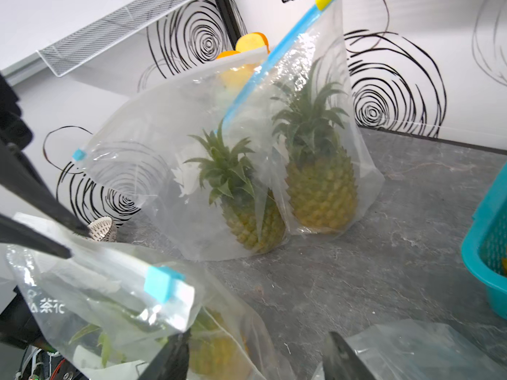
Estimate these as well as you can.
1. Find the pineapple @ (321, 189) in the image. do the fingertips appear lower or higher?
Lower
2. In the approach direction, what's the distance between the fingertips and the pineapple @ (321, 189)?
About 26.5 cm
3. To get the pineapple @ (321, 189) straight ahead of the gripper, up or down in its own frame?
Down
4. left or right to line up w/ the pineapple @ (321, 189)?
Right
